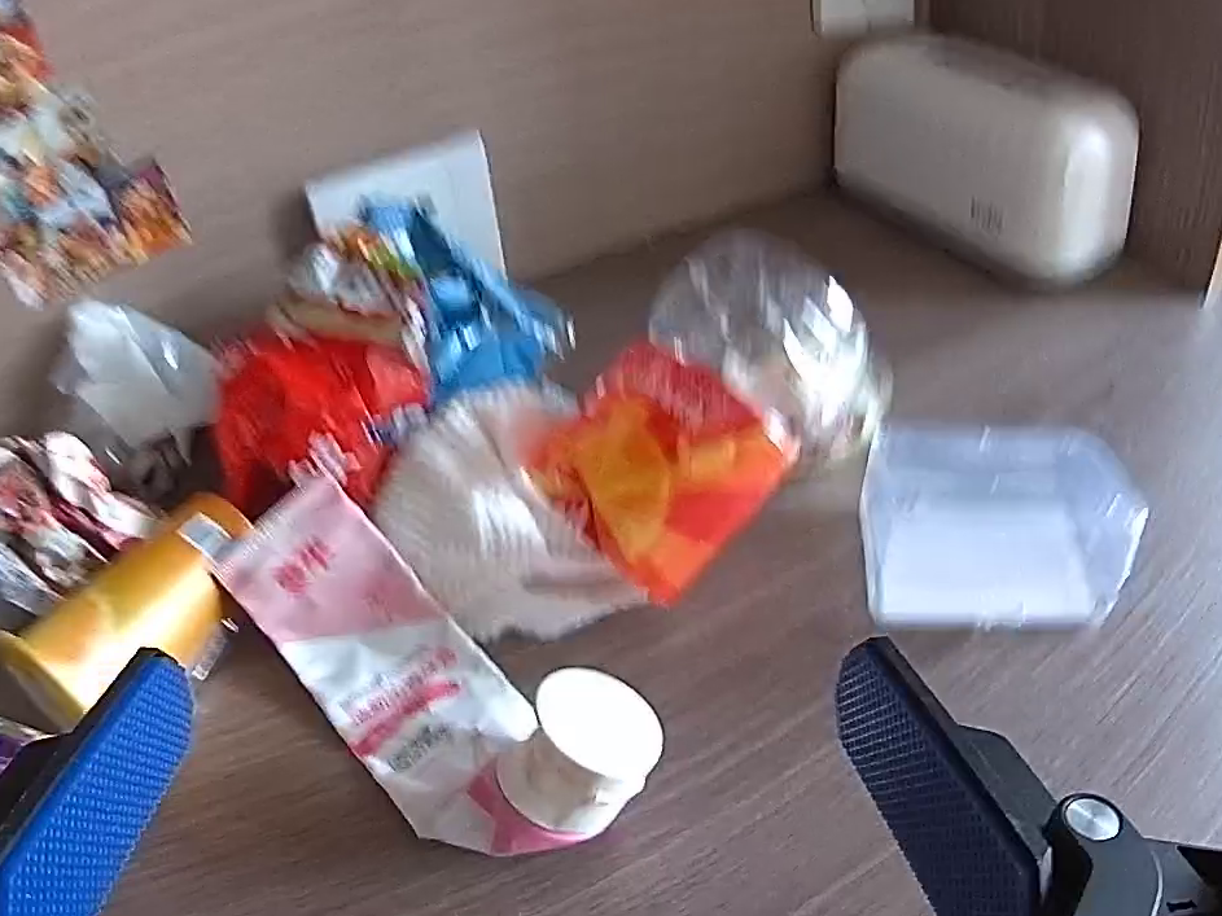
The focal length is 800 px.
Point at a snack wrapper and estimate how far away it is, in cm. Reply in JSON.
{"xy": [660, 465], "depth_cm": 21.3}
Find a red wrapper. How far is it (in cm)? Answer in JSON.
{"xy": [301, 407], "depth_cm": 25.0}
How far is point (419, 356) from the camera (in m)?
0.26
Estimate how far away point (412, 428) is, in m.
0.26
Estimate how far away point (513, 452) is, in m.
0.25
